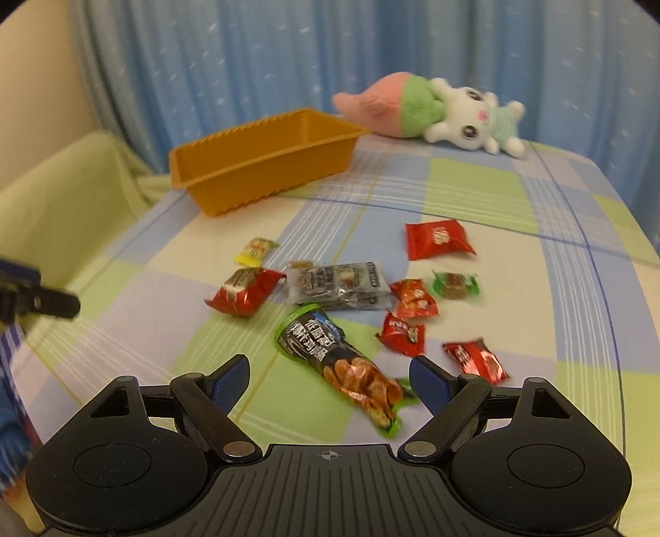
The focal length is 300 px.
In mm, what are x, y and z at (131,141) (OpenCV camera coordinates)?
(-869, -635, 1048)

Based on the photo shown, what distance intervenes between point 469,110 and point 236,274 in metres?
0.460

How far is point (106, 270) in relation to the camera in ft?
1.108

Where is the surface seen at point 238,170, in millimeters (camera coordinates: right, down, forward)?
(-107, -136, 337)

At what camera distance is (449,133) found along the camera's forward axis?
1.516 ft

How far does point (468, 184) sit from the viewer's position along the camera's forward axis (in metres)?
0.387

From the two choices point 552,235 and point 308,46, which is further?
point 308,46

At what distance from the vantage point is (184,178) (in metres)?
0.407

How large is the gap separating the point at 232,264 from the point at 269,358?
12.7cm

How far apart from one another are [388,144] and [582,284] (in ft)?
1.312

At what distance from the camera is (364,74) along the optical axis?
65.9 cm

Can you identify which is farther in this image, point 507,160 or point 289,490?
point 507,160

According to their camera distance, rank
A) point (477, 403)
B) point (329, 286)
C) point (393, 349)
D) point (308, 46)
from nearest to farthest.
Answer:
point (477, 403)
point (393, 349)
point (329, 286)
point (308, 46)

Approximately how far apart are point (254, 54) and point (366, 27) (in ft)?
1.099

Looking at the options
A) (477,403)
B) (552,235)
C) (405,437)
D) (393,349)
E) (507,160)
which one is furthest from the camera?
(507,160)

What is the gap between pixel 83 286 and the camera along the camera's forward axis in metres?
0.320

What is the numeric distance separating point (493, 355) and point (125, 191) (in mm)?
1367

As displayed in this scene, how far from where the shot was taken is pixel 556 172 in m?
0.412

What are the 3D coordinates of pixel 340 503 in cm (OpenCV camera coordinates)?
(0.2, 3.7, 4.3)

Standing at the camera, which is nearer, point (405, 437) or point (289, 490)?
point (289, 490)

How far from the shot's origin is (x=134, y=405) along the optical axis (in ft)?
0.213

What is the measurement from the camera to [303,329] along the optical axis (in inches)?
8.66

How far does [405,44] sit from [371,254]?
0.688m
